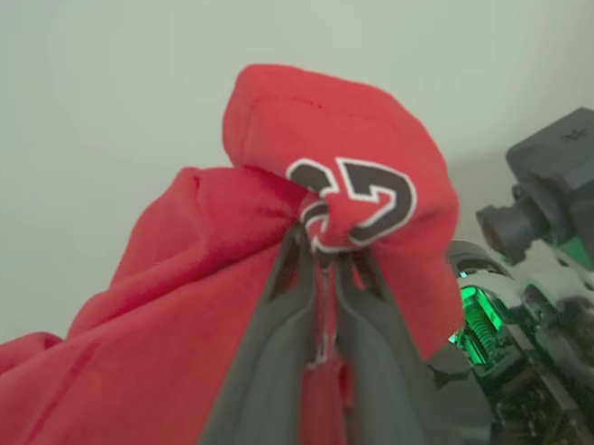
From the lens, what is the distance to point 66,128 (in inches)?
18.14

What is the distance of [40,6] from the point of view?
1.268 feet

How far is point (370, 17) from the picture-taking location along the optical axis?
22.96 inches

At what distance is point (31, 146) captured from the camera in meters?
0.451

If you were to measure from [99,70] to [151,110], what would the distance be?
2.80 inches

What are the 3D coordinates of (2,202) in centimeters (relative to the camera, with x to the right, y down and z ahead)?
(-30.0, -2.1, 46.6)

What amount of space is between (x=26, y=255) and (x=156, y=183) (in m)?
0.158

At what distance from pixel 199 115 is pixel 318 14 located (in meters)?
0.202

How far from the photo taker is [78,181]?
0.500 m

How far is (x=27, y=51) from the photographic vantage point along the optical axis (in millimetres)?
402

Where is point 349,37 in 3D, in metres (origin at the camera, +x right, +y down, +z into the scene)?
(0.073, -0.261, 0.597)

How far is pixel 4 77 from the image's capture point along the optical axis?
0.403 metres

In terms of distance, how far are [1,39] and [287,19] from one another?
11.86 inches

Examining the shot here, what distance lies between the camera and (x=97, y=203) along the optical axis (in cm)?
52.9

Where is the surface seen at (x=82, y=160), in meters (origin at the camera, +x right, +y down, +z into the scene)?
(-0.232, -0.067, 0.489)

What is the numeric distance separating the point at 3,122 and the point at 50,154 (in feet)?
0.178

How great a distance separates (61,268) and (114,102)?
0.213 meters

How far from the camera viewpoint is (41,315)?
0.566 m
